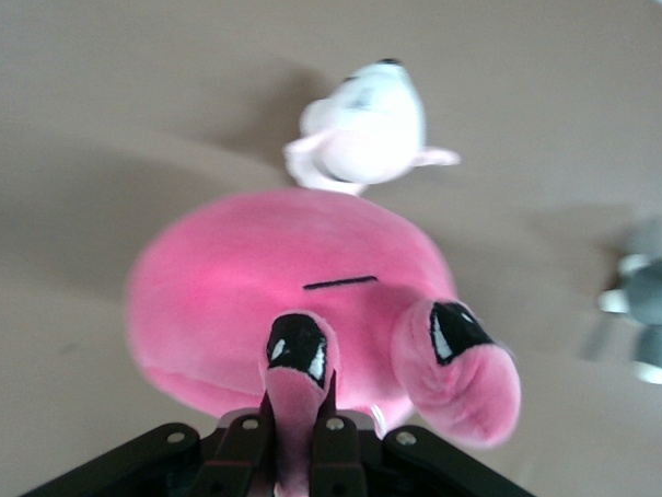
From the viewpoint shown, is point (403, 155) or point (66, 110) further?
point (66, 110)

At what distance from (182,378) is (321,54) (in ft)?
1.35

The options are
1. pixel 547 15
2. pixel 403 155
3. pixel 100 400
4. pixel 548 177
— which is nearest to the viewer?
pixel 403 155

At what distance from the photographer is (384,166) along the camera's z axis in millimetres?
401

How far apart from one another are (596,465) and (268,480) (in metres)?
1.03

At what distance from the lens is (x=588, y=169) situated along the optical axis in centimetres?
65.7

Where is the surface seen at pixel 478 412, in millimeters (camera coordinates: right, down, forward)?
(51, 57, 146)

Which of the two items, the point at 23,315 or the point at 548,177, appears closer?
the point at 23,315

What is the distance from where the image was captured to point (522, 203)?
24.95 inches

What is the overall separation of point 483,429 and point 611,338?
798 millimetres

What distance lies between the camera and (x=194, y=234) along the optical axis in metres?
0.21

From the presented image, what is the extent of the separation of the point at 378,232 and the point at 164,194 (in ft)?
1.12

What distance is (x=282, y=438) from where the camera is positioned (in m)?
0.12

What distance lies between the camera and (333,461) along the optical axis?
99 mm

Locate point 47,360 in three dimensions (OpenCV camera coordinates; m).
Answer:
(-0.325, 0.129, 0.481)

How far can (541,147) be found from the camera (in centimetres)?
61.8

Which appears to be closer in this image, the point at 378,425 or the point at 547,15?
the point at 378,425

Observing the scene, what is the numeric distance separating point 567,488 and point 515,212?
2.065ft

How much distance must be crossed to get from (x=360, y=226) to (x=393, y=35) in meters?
0.39

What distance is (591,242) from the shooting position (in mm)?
700

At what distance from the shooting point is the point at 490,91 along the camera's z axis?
567 mm

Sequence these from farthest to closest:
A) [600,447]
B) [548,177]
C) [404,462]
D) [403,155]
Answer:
[600,447] → [548,177] → [403,155] → [404,462]

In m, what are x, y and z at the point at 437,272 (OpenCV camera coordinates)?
(0.053, 0.012, 0.213)
